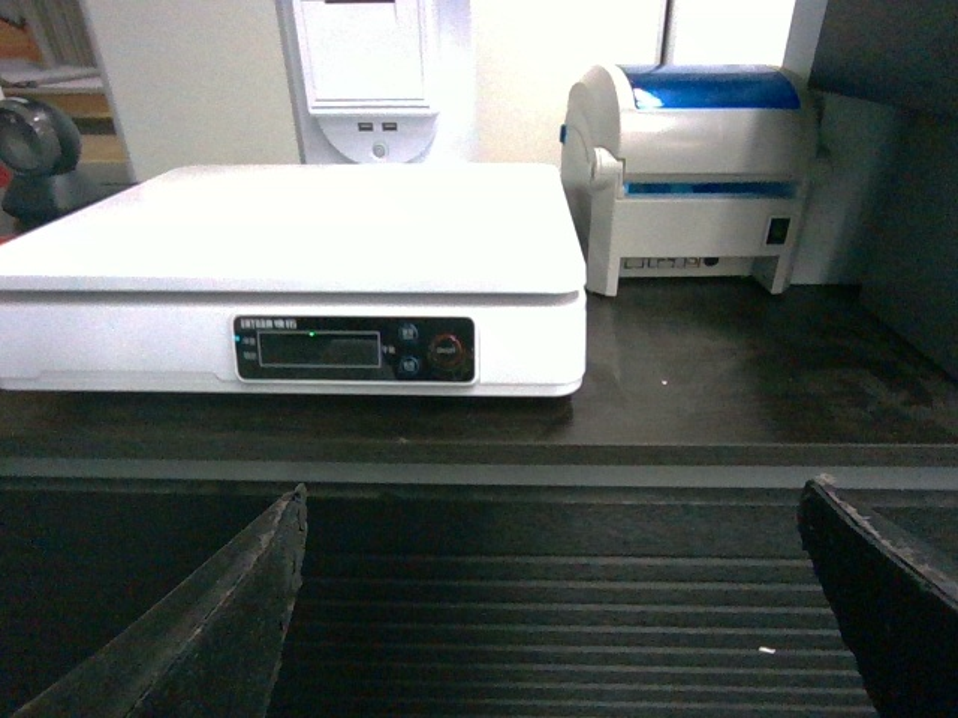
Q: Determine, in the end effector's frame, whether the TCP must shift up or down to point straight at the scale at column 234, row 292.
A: down
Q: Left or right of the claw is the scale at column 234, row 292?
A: left
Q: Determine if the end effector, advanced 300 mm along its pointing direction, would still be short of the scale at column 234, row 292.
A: no
